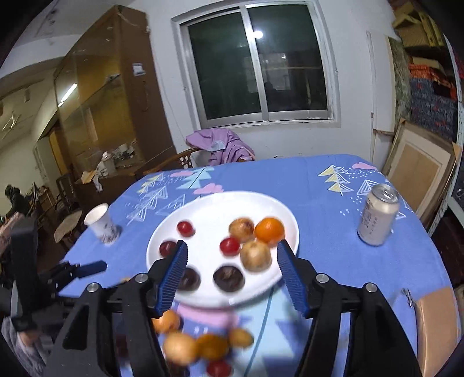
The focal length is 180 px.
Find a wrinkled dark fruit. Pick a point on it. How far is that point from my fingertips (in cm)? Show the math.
Where the fingertips would meet: pixel (234, 247), depth ≈ 12.9 cm
Wrinkled dark fruit: pixel (229, 279), depth ≈ 21.1 cm
Forward = object depth − fingertip depth = 21.1 − 12.9 = 8.2 cm
Right of the fingertips ≈ -0.5 cm
Down from the fingertips ≈ 6.7 cm
Distance = √(forward² + right² + down²) = √(8.2² + (-0.5)² + 6.7²) = 10.6 cm
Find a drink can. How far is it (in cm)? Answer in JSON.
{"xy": [382, 200], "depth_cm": 19.4}
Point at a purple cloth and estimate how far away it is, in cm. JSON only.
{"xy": [224, 144], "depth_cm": 106.6}
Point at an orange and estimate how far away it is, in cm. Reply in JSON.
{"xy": [269, 230], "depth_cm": 25.4}
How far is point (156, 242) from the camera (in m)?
0.297
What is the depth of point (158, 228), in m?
0.322
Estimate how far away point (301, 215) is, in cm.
33.3
